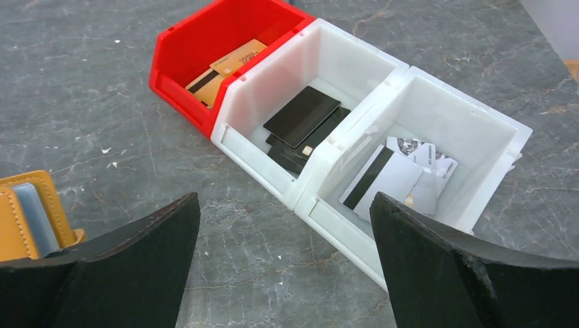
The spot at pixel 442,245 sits eight centimetres from the camera.
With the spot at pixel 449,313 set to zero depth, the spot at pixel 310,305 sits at nineteen centimetres.
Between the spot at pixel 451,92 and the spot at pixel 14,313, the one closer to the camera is the spot at pixel 14,313.
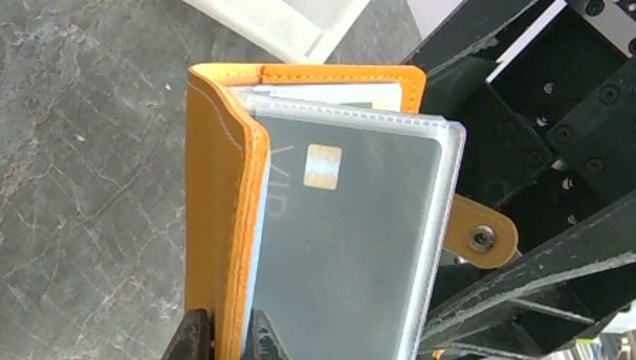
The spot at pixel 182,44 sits thirty-six centimetres from the camera.
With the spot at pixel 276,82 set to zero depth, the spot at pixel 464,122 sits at six centimetres.
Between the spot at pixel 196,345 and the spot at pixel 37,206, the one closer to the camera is the spot at pixel 196,345.
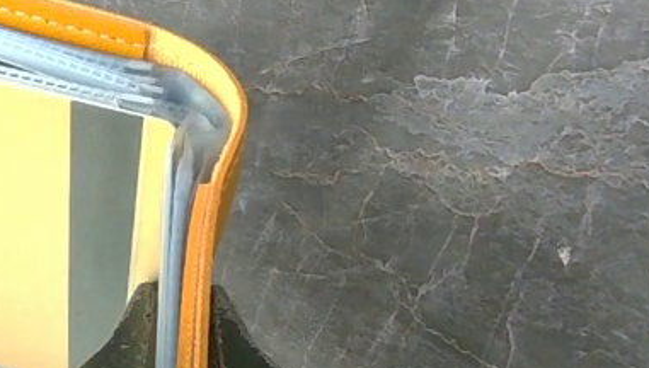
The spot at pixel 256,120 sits twenty-three centimetres from the camera.
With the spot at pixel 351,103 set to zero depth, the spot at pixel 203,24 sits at three centimetres.
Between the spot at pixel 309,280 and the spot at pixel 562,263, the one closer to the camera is the spot at pixel 562,263.
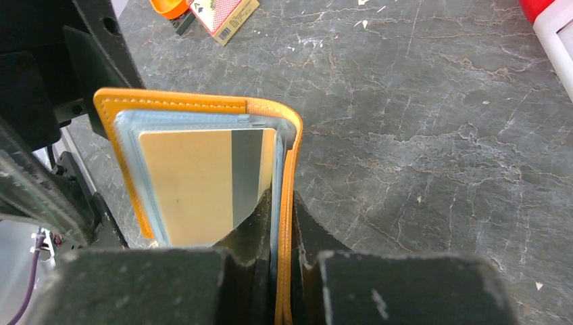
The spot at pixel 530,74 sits eighteen centimetres from the camera.
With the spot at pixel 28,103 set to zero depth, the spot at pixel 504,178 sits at three centimetres.
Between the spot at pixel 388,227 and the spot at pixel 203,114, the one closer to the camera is the spot at pixel 203,114.
